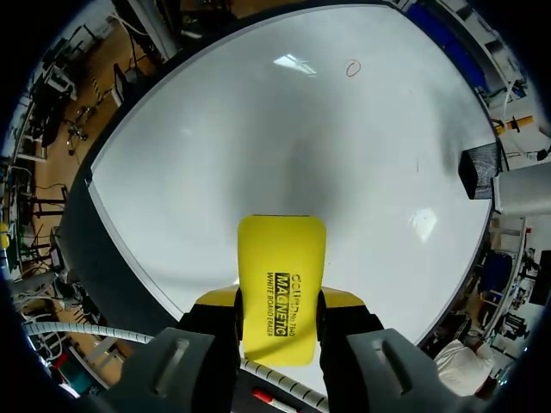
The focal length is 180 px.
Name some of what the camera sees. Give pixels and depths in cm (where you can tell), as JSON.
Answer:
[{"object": "eraser", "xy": [281, 284], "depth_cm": 8.8}, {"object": "black mesh holder", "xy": [479, 170]}]

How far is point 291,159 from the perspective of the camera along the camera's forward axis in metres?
0.169

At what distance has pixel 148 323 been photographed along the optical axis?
0.517ft

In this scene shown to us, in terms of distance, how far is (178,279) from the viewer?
162 millimetres

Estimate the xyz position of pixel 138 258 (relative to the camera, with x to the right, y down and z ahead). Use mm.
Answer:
(-164, 55, 157)

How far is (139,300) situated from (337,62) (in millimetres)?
402

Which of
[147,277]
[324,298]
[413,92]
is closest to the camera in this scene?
[324,298]

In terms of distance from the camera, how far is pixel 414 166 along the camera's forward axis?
18.2 centimetres

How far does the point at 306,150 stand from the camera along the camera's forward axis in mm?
170

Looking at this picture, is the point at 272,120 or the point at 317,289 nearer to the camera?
the point at 317,289

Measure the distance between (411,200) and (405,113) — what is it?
0.125 metres

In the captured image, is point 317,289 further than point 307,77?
No

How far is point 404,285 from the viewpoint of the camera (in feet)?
0.600

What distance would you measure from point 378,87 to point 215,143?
8.73 inches

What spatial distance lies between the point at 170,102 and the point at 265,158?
14.1 centimetres

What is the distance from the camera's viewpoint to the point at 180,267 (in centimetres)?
16.2

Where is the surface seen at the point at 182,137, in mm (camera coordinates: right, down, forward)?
(-102, -77, 161)

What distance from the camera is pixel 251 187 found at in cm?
16.7
